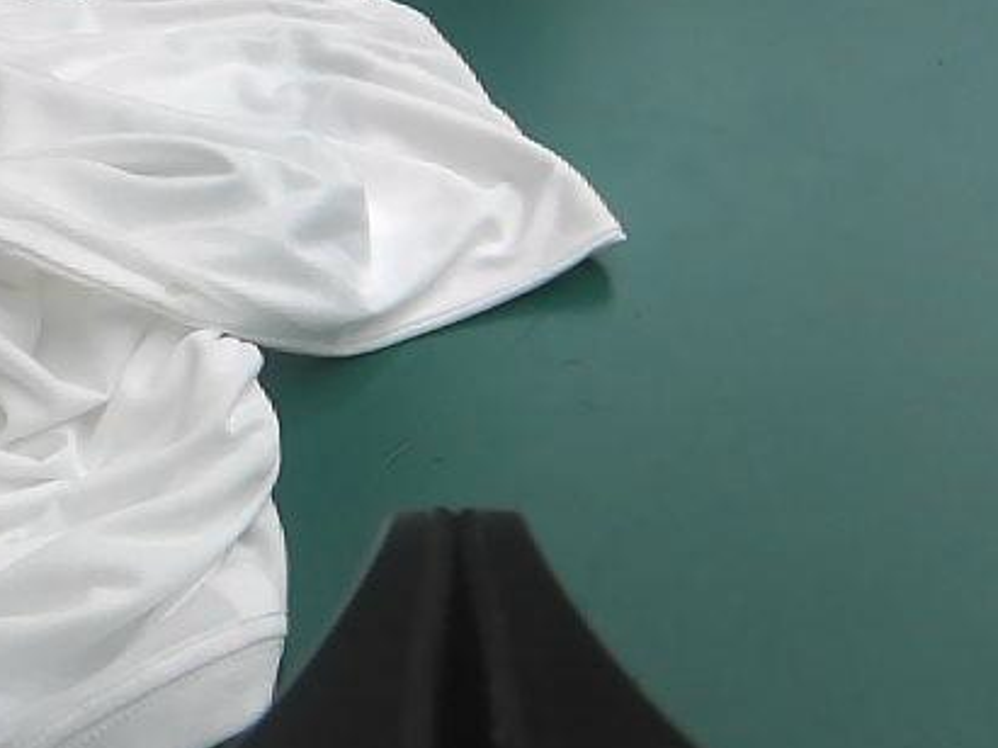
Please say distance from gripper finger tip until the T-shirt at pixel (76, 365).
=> 26.8 centimetres.
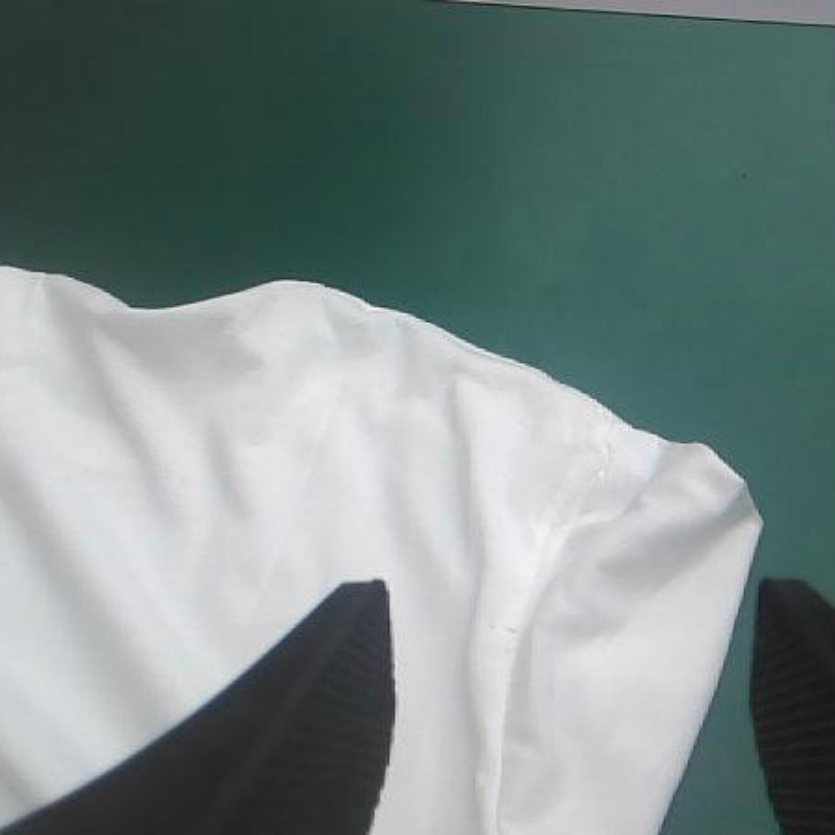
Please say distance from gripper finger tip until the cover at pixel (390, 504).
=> 29.0 centimetres.
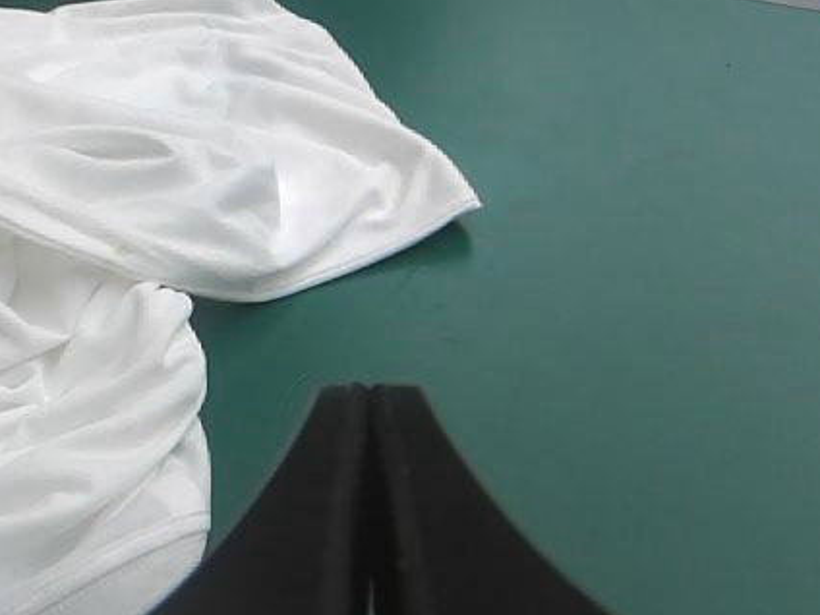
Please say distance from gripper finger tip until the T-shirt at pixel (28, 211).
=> 26.8 centimetres.
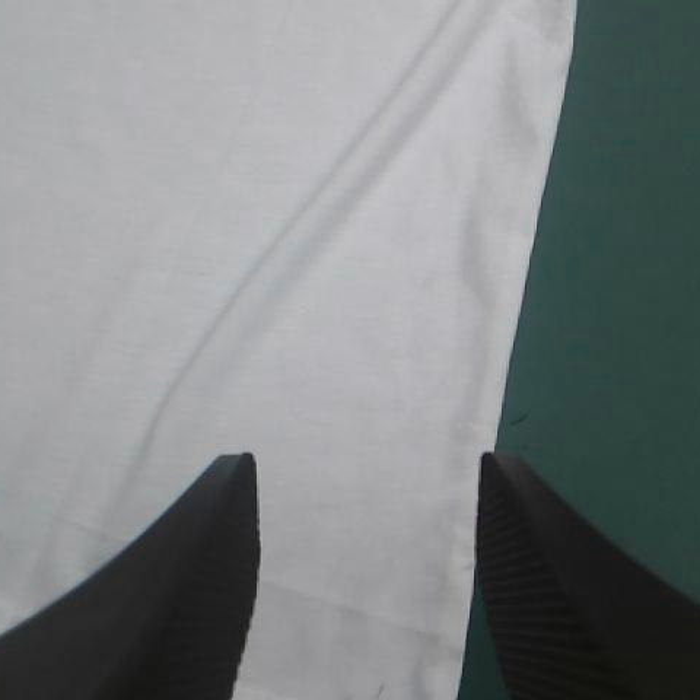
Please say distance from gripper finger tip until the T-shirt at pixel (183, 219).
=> 22.0 centimetres.
